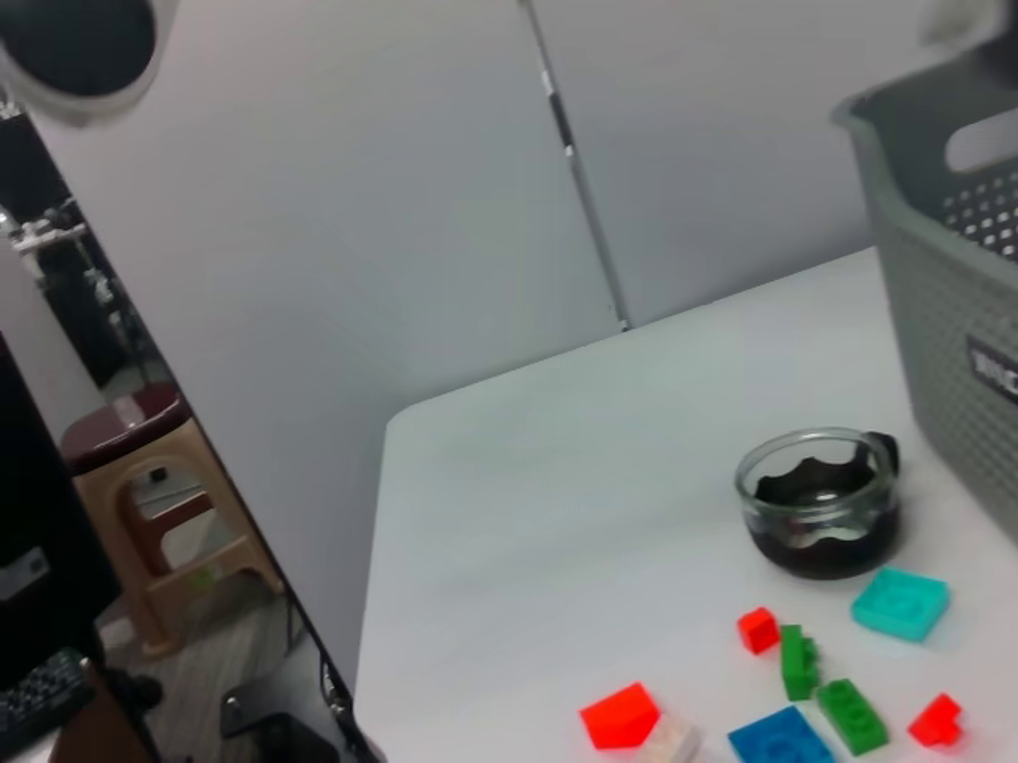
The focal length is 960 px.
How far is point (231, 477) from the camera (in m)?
0.881
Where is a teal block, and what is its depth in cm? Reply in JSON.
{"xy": [902, 604], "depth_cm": 44.0}
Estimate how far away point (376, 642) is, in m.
0.566
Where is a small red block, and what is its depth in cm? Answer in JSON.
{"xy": [757, 627], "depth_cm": 45.0}
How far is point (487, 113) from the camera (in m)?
0.754
